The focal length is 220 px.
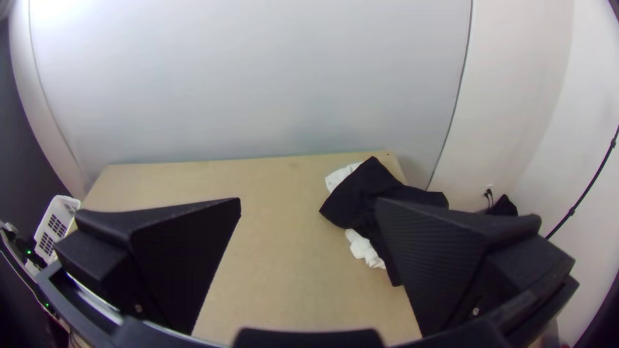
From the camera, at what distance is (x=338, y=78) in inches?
23.96

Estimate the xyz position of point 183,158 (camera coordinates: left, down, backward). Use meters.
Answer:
(0.478, 0.040, -0.740)

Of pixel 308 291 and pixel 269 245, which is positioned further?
pixel 269 245

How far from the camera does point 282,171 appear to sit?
63.3 cm

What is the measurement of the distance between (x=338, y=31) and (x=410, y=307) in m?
0.659

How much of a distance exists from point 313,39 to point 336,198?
0.405 meters

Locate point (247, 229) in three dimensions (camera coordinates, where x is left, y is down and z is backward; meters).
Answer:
(0.148, 0.192, -0.483)

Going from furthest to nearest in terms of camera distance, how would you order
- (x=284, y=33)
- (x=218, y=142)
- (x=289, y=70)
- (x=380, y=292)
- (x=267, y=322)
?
(x=218, y=142), (x=289, y=70), (x=284, y=33), (x=380, y=292), (x=267, y=322)

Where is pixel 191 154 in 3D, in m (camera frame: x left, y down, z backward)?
(0.435, 0.027, -0.733)

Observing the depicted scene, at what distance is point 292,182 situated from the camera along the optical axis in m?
0.597

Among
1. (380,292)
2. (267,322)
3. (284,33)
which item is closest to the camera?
(267,322)

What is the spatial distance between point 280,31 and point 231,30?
0.436ft

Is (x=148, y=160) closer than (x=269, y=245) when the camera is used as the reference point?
No

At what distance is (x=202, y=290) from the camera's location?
2.61 inches

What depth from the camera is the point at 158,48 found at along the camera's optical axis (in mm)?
490

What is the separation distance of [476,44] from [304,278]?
841 mm

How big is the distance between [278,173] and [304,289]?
1.110 ft

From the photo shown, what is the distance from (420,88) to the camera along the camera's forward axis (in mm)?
637

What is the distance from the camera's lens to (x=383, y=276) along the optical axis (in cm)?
37.1

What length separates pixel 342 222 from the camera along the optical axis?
1.468ft

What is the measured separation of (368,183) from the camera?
0.485 meters

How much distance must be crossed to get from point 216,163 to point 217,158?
77 millimetres

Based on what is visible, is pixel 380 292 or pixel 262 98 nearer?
pixel 380 292
